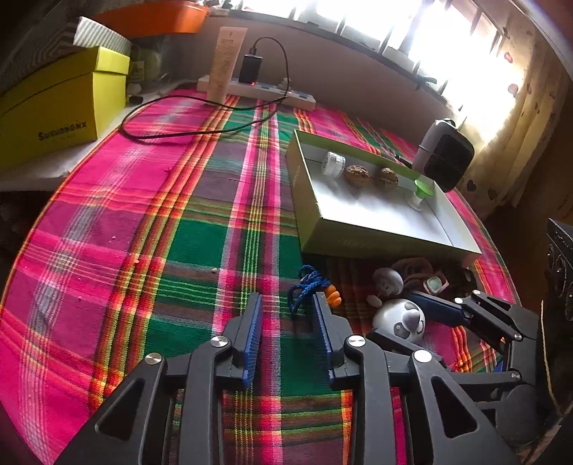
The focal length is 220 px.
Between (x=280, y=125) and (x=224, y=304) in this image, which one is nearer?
(x=224, y=304)

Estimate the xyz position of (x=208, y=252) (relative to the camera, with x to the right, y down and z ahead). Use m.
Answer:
(-0.052, 0.006, 0.141)

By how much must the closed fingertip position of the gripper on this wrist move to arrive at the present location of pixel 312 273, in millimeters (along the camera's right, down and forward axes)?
(18, -15, 14)

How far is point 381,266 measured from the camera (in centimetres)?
17.7

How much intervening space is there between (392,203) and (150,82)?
0.51 meters

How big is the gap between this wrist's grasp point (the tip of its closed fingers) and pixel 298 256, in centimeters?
4.0

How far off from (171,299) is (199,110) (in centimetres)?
29.6

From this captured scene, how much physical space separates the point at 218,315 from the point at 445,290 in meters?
0.22

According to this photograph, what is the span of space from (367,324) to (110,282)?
174mm

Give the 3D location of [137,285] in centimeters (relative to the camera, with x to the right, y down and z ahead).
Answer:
(-9.0, 2.6, 11.0)

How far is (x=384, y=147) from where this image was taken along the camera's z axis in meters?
0.41

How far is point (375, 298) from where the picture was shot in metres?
0.14

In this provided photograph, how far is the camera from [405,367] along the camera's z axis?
6.5cm

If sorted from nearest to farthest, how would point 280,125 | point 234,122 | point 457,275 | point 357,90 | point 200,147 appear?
point 457,275 → point 200,147 → point 234,122 → point 280,125 → point 357,90

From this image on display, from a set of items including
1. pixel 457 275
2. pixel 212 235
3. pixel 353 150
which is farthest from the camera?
pixel 353 150

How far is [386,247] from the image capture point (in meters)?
0.16

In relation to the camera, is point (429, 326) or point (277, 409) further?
point (429, 326)

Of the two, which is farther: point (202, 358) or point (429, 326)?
point (429, 326)

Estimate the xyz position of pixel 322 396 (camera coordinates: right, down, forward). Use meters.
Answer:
(0.021, 0.087, 0.103)

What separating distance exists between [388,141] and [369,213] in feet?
1.25

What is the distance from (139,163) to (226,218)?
0.12 meters

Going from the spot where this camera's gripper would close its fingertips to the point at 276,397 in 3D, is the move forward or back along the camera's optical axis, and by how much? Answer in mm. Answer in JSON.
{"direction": "back", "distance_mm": 34}

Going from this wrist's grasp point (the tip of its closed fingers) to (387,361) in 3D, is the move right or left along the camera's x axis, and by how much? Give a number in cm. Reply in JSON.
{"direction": "right", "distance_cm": 3.9}

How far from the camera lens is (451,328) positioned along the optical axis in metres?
0.16

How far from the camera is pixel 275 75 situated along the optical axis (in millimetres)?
461

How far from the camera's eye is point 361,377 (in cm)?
6.1

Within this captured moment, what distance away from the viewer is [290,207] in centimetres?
19.0
